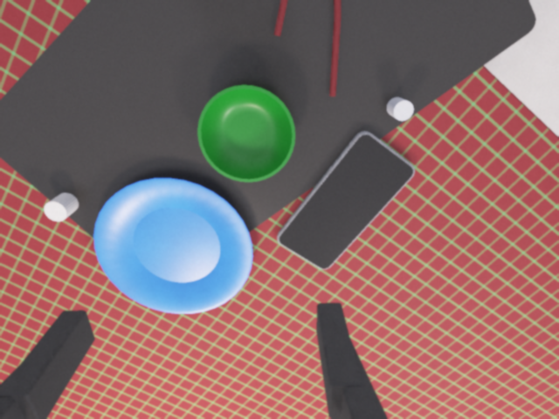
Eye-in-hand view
[request] What's the depth of the bowl at column 246, row 133 in this frame? Tell me briefly.
[reply] I'd estimate 14.0 inches.
[request] Tell me the distance from the camera to the point at column 186, row 164. Tell me briefly.
[reply] It's about 14.7 inches away.
[request] What depth does the camera see the plate at column 173, row 245 at? Tell me briefly.
[reply] 16.1 inches, roughly.
[request] In three-dimensional space, how far apart are the point at column 188, row 132 and the phone at column 345, row 201? Tell me briefly.
[reply] Just about 7.0 inches.
[request] how far is the bowl at column 246, row 133 from the cap at column 400, row 108 in real life
Tell me briefly.
[reply] Close to 5.8 inches.
[request] Compared with the cap at column 400, row 108, is the phone at column 345, row 201 closer to the camera?
[reply] No.
